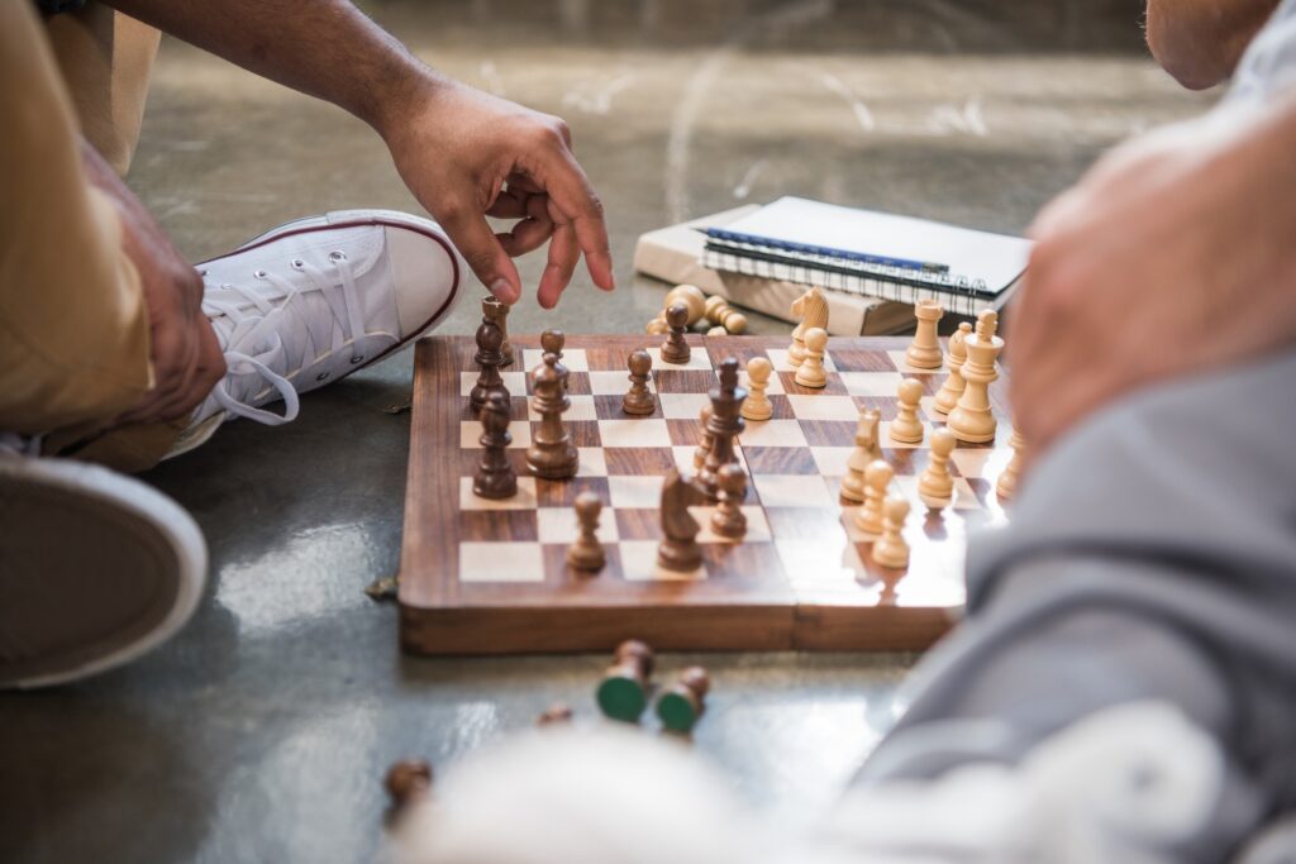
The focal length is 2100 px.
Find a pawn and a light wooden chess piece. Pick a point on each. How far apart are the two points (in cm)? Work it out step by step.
Pawn: at (627, 682), depth ≈ 93.2 cm
Light wooden chess piece: at (977, 383), depth ≈ 116.3 cm
Offset across the image ≈ 23.7 cm
Depth offset = 116.3 − 93.2 = 23.1 cm
Straight-line distance = √(offset across the image² + depth offset²) = √(23.7² + 23.1²) = 33.1 cm
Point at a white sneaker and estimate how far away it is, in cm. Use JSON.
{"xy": [318, 309], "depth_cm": 121.6}
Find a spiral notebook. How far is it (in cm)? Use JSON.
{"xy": [871, 254], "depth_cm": 137.1}
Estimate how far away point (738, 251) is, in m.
1.403
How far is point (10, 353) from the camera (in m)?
0.931
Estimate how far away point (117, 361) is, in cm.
96.9
